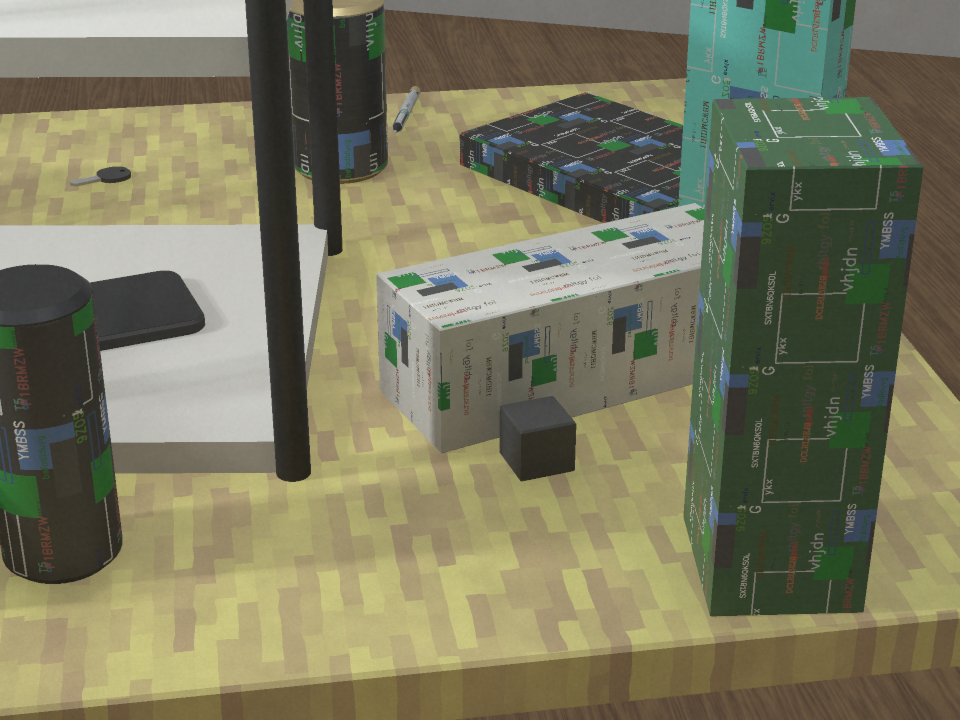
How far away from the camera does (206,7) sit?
0.76m

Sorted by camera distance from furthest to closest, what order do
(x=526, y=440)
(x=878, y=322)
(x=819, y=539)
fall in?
(x=526, y=440)
(x=819, y=539)
(x=878, y=322)

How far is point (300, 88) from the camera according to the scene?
1120 millimetres

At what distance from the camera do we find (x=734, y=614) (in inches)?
28.32

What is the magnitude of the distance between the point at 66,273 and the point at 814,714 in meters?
1.24

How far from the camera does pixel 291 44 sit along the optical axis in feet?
3.65

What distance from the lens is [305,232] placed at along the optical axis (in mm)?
1032

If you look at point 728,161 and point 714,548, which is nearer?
point 728,161

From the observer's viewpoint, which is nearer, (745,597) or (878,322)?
(878,322)

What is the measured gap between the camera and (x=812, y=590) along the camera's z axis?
71.5 centimetres

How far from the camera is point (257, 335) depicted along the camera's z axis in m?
0.91

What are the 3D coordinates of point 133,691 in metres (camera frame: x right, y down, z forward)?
(-0.139, 0.133, 0.676)

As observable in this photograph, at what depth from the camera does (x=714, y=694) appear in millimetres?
1780

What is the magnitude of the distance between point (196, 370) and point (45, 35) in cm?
21.6

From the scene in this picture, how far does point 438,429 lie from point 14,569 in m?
0.21

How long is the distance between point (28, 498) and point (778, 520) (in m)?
0.32

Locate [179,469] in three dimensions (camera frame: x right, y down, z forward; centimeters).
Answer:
(-14.6, 5.3, 82.0)
